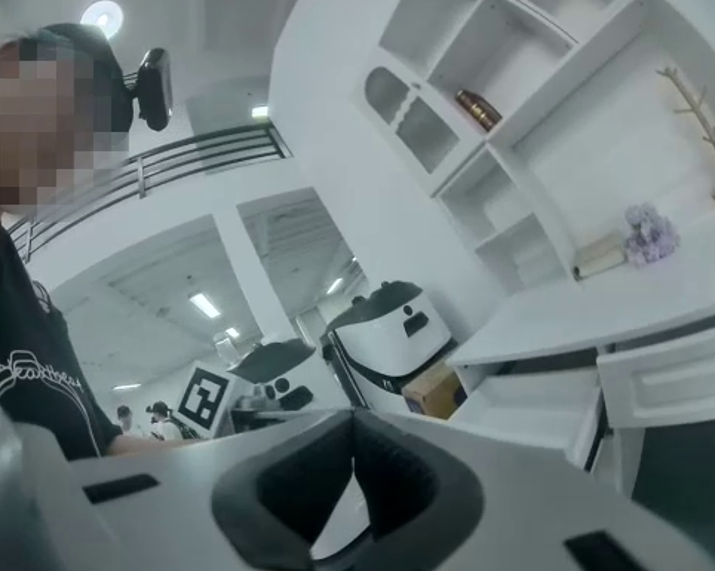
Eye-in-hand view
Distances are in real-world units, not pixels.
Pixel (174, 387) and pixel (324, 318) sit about 3.79 metres from each other.
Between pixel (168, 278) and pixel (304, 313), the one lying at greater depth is pixel (304, 313).
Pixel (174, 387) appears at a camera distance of 3.80 metres.
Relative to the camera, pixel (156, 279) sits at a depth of 2.19 metres.
